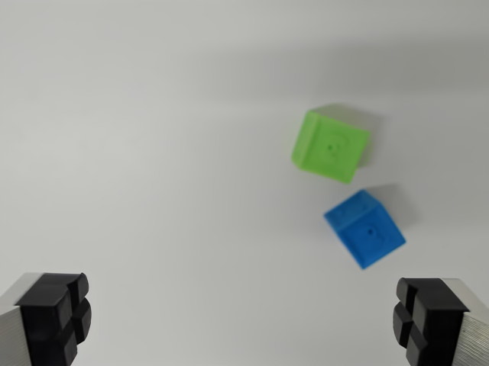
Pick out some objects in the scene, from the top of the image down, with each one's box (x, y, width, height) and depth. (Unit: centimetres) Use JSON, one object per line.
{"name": "green cube", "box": [292, 111, 78, 72], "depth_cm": 37.5}
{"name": "blue cube", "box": [325, 190, 81, 78], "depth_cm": 39.5}

